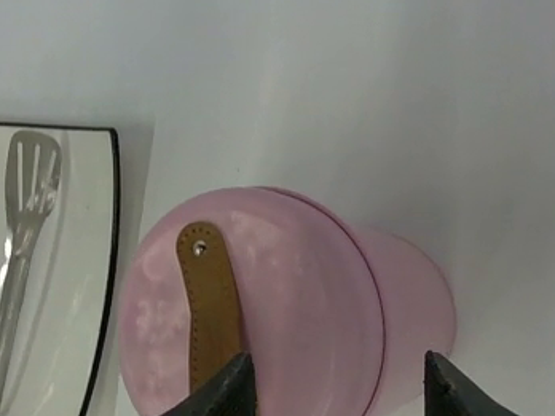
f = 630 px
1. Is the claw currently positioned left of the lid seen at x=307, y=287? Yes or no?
No
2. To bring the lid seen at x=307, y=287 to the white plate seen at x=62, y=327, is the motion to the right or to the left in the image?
Left
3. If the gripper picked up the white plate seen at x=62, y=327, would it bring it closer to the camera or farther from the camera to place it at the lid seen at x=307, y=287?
Closer
